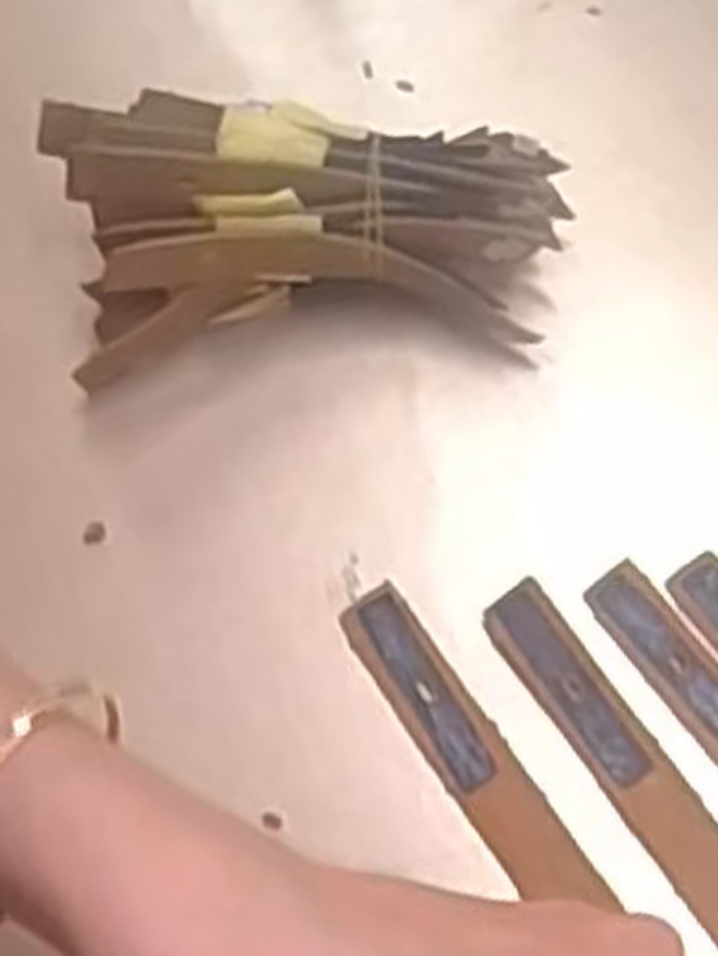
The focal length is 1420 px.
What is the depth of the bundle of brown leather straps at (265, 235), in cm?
40.3
